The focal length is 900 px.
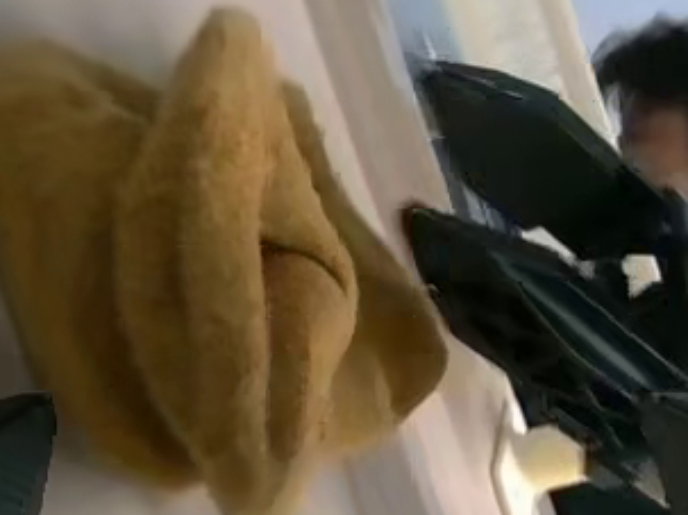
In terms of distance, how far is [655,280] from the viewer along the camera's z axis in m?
0.219

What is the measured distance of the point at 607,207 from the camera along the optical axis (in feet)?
0.722

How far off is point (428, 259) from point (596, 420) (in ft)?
0.170

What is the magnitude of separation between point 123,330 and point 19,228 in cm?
1.8

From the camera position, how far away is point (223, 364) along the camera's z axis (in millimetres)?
92

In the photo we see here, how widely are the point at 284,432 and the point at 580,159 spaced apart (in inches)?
5.28

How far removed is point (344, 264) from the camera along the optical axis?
0.111 meters

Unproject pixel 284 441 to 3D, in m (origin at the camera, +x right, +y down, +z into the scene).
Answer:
(-0.007, 0.020, 0.098)

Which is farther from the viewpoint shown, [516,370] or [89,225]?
[516,370]

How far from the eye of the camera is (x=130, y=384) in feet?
0.336

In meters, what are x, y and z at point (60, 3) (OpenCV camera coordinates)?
(-0.049, -0.044, 0.157)

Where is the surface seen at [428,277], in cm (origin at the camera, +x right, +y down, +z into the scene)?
(1.5, 0.4, 17.3)

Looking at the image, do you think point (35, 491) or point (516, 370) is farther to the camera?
point (516, 370)

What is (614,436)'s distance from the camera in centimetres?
19.0

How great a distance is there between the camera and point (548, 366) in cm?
17.7

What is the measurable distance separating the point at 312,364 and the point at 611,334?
0.296 ft

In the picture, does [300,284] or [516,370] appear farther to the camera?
[516,370]

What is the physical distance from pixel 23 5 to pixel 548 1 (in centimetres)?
28.1

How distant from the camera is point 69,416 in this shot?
0.107 metres

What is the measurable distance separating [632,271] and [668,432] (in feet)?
0.430

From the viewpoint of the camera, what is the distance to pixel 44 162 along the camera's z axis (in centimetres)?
10.6
